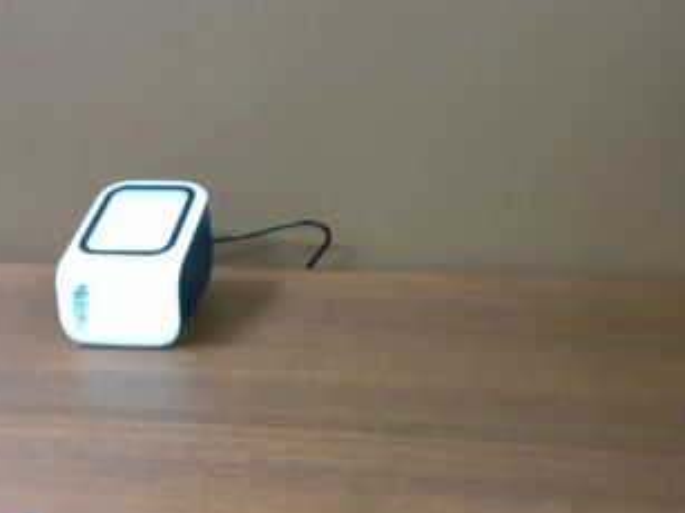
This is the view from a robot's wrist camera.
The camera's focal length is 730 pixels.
The plain brown wall @ <590, 68> has a depth from the camera of 22 inches.
The surface at <534, 39> has a depth from the camera of 22 inches.
The range from the camera to the surface at <76, 433> is 17 inches.
